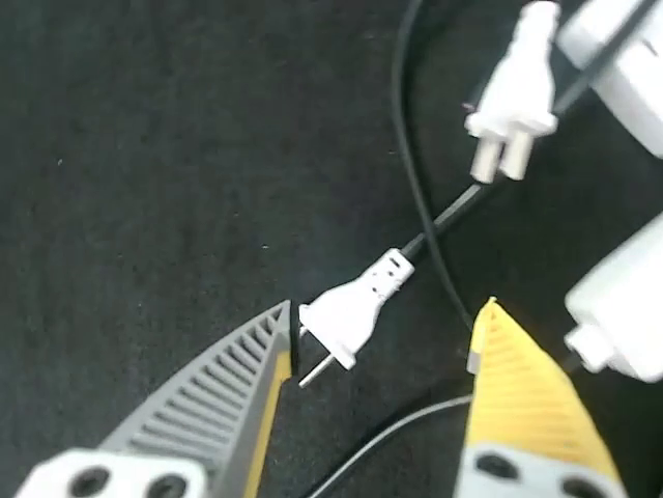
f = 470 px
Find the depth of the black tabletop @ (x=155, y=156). I'd say 157mm.
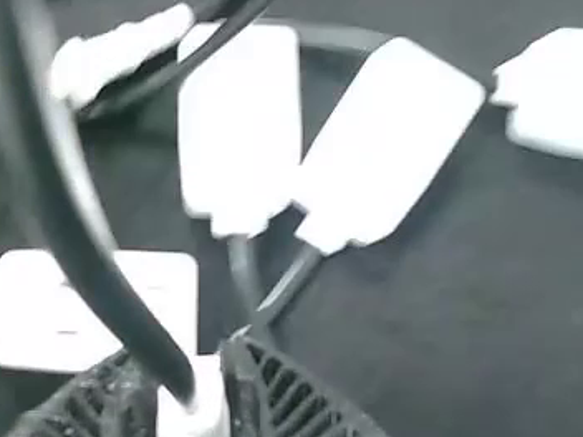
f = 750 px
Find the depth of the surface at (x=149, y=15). I'd say 227mm.
